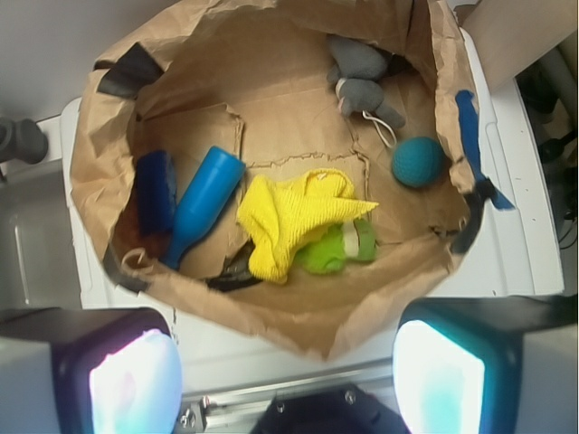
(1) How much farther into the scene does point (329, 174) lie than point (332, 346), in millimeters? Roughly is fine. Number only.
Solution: 96
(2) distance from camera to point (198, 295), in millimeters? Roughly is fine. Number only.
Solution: 141
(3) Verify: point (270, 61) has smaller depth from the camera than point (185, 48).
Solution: no
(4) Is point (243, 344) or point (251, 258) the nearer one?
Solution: point (251, 258)
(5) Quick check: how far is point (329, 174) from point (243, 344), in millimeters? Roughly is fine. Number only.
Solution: 166
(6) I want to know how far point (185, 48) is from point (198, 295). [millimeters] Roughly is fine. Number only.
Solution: 156
